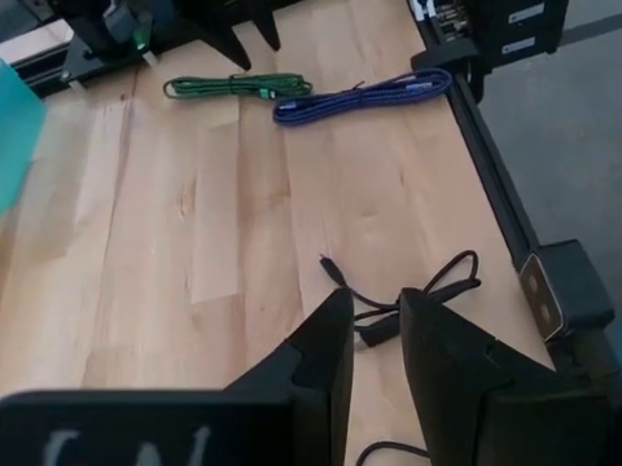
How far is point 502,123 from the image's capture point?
1.28 metres

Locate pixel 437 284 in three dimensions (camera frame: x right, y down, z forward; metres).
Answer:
(0.086, 0.035, 0.281)

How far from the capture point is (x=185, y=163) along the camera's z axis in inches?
16.68

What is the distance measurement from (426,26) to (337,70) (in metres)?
0.10

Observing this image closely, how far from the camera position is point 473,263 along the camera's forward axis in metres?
0.27

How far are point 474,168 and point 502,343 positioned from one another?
0.884ft

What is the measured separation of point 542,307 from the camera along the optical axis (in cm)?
22.5

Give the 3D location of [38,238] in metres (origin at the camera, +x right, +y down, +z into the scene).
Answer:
(-0.275, 0.006, 0.441)

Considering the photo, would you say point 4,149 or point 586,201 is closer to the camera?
point 4,149

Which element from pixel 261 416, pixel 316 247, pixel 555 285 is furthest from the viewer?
pixel 316 247

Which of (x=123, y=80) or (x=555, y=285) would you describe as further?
(x=123, y=80)

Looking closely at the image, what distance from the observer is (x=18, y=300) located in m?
0.41

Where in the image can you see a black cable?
(380, 332)

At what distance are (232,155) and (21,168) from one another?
10.79 inches

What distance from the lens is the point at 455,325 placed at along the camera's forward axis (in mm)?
81

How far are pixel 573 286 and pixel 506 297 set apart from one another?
0.06 meters

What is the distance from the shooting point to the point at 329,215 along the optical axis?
1.110 feet

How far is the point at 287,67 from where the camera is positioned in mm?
446
